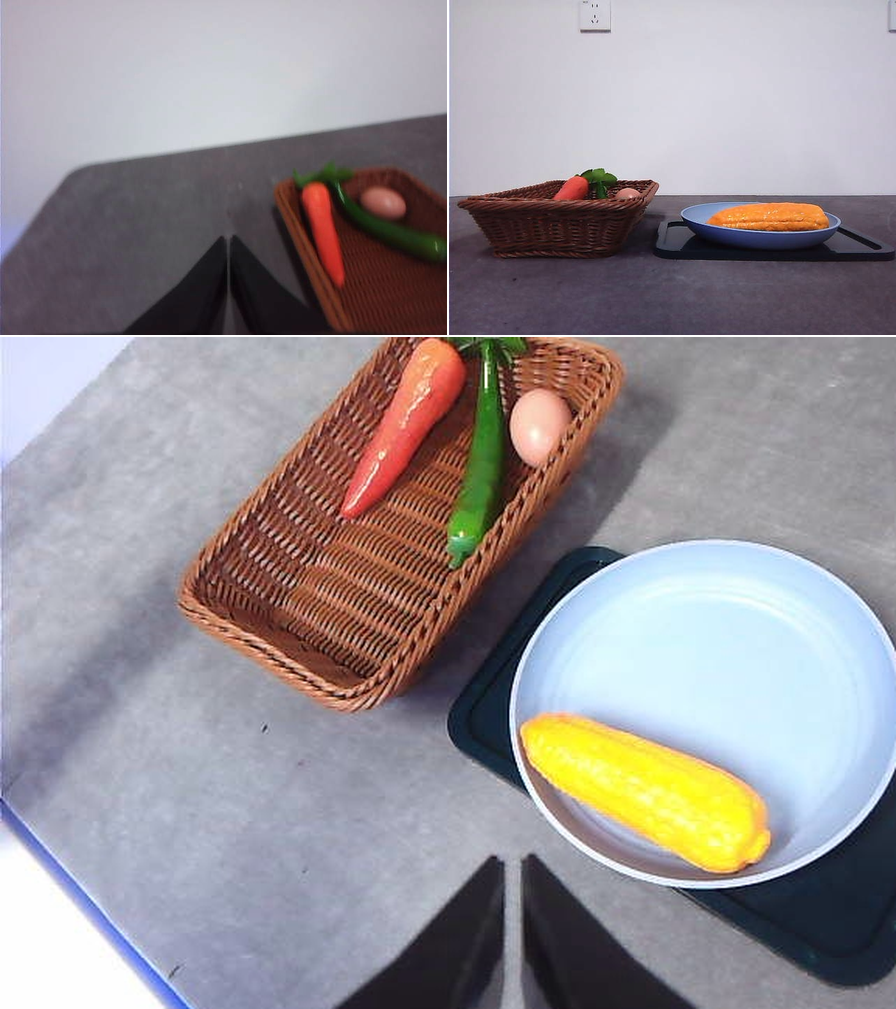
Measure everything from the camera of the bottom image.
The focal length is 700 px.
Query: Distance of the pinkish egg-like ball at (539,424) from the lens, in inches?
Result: About 18.2 inches.
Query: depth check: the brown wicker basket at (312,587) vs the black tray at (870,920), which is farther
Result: The brown wicker basket.
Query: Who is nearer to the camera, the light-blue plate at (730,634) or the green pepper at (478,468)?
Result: The light-blue plate.
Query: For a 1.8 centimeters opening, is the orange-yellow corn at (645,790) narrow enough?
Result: No.
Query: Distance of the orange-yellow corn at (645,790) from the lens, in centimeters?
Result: About 33.5 centimeters.
